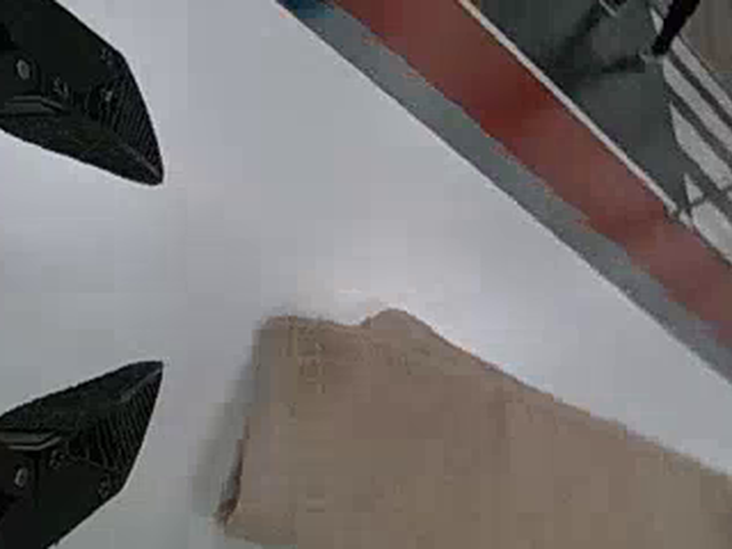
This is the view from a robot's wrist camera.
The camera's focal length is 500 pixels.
Let me know whether the surface at (10, 335) is farther from the camera than 40 centimeters. Format: JSON -> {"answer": false}
Let me know whether the surface at (374, 232) is farther from the camera than 100 centimeters. Format: JSON -> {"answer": false}
Let me know whether the surface at (321, 113) is farther from the camera than 18 centimeters. Format: JSON -> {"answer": true}
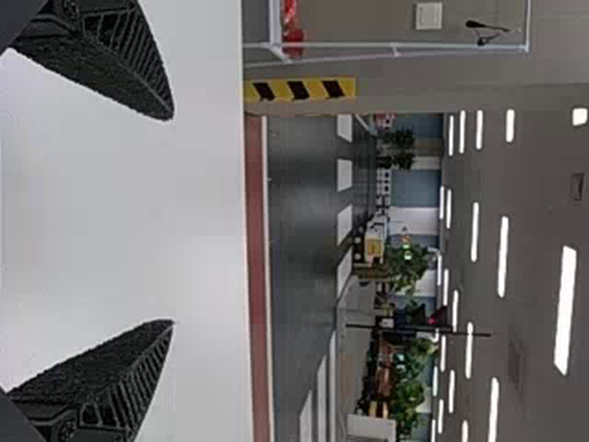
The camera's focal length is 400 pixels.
Let me know whether the surface at (229, 196) is farther from the camera than 28 centimeters. Format: JSON -> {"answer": true}
Let me know whether the surface at (212, 164) is farther from the camera than 99 centimeters. Format: JSON -> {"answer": false}
Let me know whether the surface at (413, 337) is farther from the camera than 800 centimeters. Format: JSON -> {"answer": true}
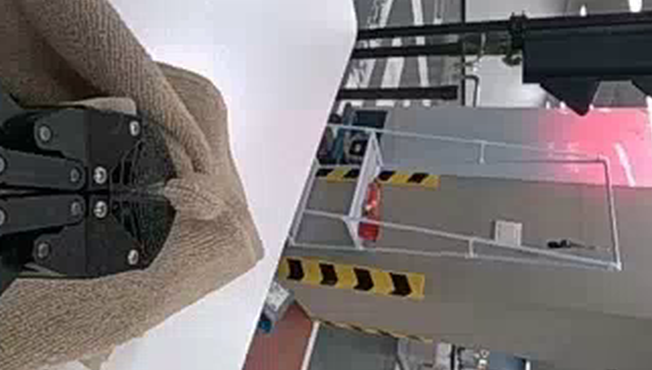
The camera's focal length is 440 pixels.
Let me know whether the surface at (338, 112) is farther from the camera than 100 centimeters. Format: JSON -> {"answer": true}
Let me know whether the surface at (492, 70) is farther from the camera than 500 centimeters. Format: JSON -> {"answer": true}
Let me know whether the surface at (397, 133) is farther from the camera than 170 centimeters. Format: JSON -> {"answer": true}
